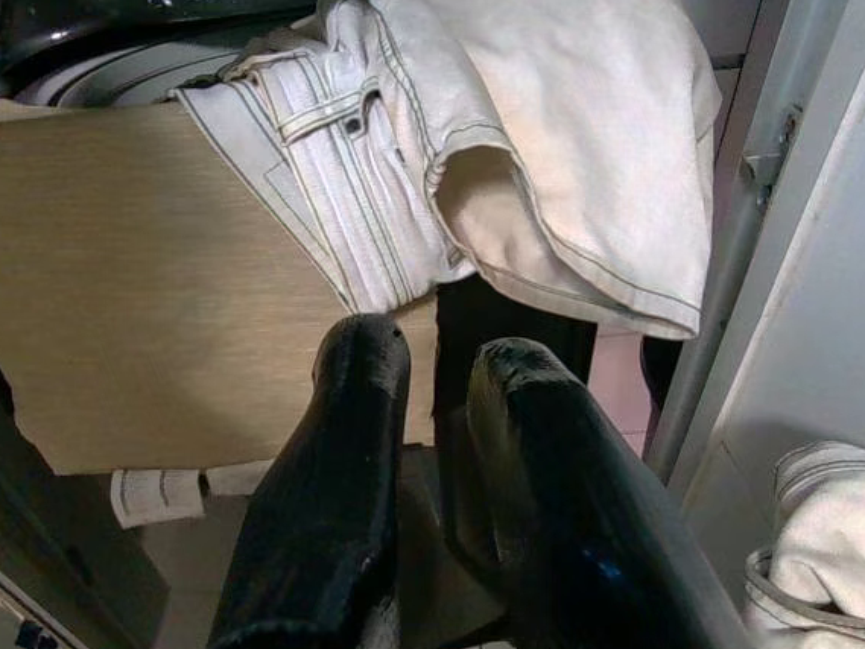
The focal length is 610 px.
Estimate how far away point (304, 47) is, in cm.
35.5
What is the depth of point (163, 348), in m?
0.432
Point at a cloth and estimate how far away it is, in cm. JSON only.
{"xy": [497, 113], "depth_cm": 30.2}
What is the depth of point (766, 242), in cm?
33.6
